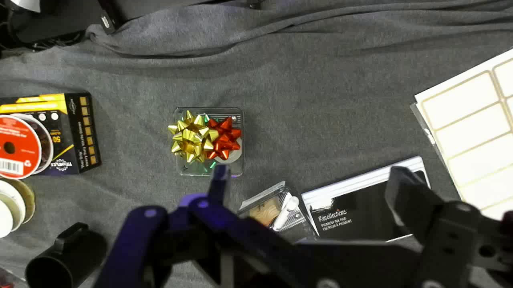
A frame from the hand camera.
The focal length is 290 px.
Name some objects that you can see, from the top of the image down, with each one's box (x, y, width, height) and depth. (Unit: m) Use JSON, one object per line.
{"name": "black ink pigment package", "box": [0, 93, 101, 86], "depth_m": 0.474}
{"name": "clear plastic container", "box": [173, 107, 72, 70], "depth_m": 0.483}
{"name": "red gift bow", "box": [207, 116, 35, 44], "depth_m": 0.439}
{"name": "black ink pigment package", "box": [302, 157, 127, 84], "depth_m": 0.487}
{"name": "clear plastic container", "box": [237, 181, 78, 62], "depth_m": 0.468}
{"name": "black mug", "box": [25, 222, 82, 66], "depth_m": 0.498}

